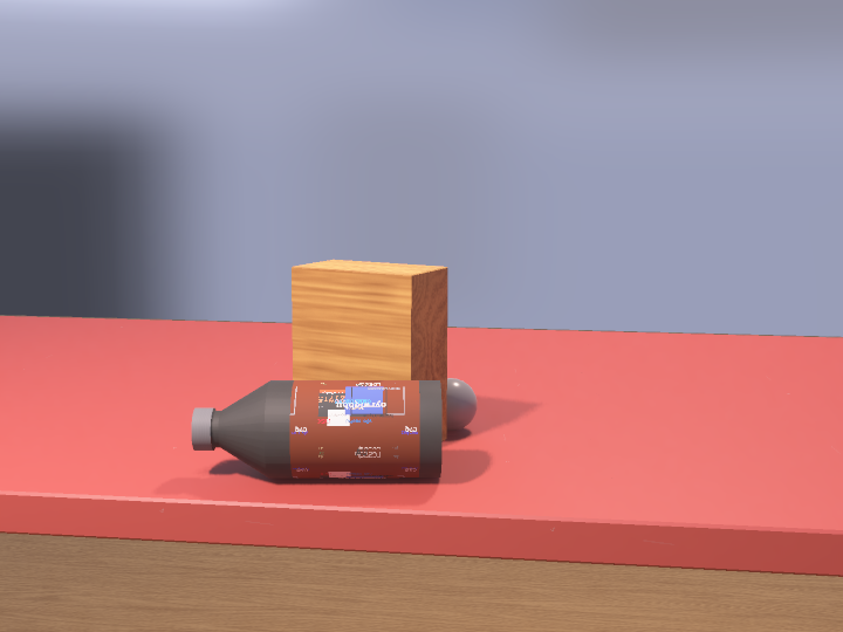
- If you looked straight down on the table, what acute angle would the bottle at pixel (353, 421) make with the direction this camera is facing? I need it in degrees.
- ~88°
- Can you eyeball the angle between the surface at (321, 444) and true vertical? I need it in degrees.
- ~2°
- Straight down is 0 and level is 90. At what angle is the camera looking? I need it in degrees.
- ~81°
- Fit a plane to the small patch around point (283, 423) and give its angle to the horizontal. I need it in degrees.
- ~68°
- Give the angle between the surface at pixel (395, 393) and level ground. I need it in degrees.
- ~29°
